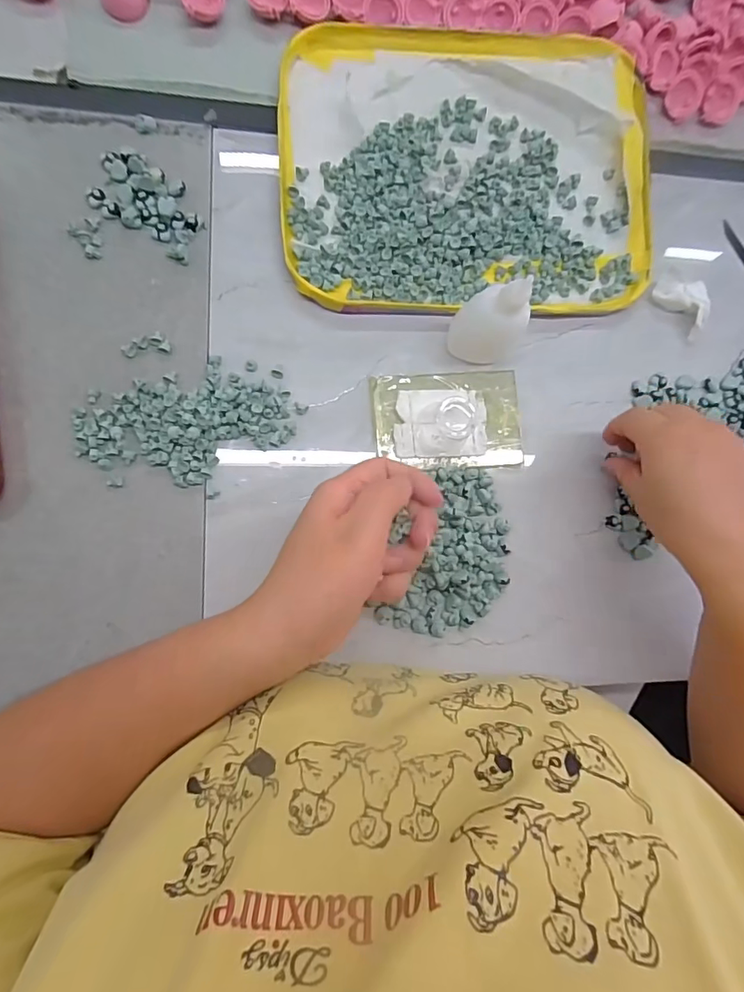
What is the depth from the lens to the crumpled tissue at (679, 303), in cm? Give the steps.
Edge pixels: (656, 283), (702, 327)
Real span across the view ~ 4.9 cm
Span in pixels = sqrt((702 - 656)**2 + (327 - 283)**2) = 64 px
Focal length ~ 490 px
Depth = focal length * real span / span in pixels = 490 * 4.9 / 64 = 37.5 cm
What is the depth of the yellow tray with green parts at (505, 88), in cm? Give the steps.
Edge pixels: (279, 170), (650, 170)
Real span across the view ~ 27.3 cm
Span in pixels = 650 - 279 = 371 px
Depth = focal length * real span / span in pixels = 490 * 27.3 / 371 = 36.1 cm
